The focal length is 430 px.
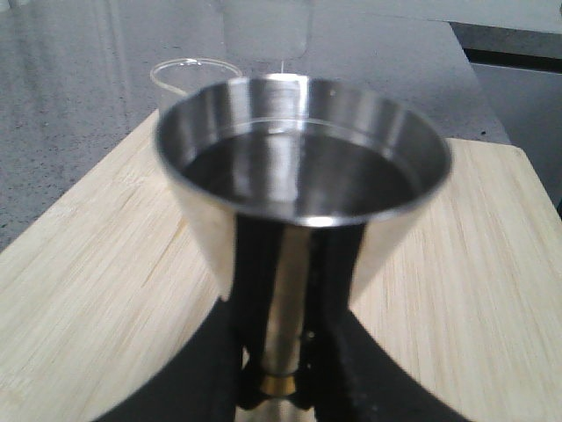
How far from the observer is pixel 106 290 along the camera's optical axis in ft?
0.61

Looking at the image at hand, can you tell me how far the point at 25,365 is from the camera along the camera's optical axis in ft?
0.51

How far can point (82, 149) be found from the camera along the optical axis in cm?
31.6

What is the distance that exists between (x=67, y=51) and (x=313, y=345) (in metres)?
0.50

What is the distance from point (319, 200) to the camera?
0.353ft

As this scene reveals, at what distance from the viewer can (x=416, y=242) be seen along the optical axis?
0.23m

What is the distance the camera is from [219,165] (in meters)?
0.10

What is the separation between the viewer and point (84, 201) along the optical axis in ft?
0.78

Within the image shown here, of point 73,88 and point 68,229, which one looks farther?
point 73,88

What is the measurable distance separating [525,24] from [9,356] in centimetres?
85.2

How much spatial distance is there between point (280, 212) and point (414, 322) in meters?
0.11

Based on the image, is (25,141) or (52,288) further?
(25,141)

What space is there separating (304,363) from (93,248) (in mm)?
160

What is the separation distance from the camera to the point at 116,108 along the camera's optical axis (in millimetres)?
373

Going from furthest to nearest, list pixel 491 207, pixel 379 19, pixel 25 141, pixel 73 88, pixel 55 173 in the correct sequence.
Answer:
pixel 379 19 → pixel 73 88 → pixel 25 141 → pixel 55 173 → pixel 491 207

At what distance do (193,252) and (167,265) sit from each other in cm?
1.4

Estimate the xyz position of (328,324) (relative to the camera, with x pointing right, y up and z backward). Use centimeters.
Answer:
(0.9, -2.5, -8.1)

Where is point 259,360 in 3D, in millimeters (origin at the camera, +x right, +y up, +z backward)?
(-4, -30, -79)

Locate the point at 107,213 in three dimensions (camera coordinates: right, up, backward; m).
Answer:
(-0.092, -0.010, -0.230)

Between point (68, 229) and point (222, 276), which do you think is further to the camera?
point (68, 229)

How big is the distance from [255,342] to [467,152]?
0.27 m

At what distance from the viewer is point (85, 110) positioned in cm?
36.7

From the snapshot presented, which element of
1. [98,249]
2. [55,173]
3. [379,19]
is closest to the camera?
[98,249]
